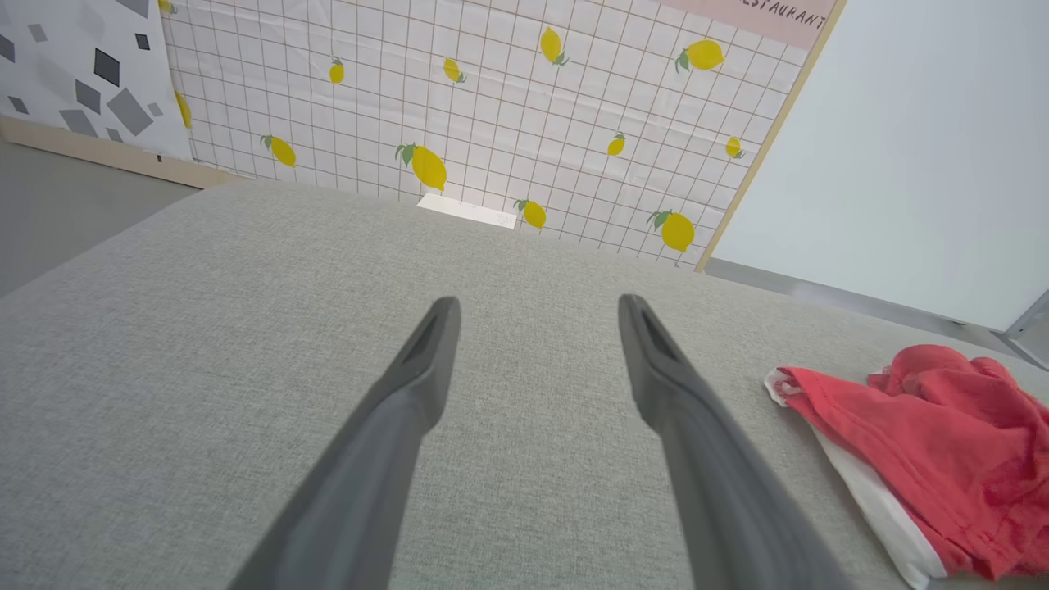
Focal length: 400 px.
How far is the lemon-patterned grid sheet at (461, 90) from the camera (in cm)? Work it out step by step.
Real span ≈ 125.4 cm
Edge pixels: (164, 27), (754, 153)
Span in pixels = √((754 − 164)² + (153 − 27)²) = 603 px
Distance from the camera = focal length × real span / span in pixels = 400 × 125.4 / 603 = 83.2 cm
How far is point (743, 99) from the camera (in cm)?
77.8
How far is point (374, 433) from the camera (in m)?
0.072
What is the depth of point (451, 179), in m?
0.920
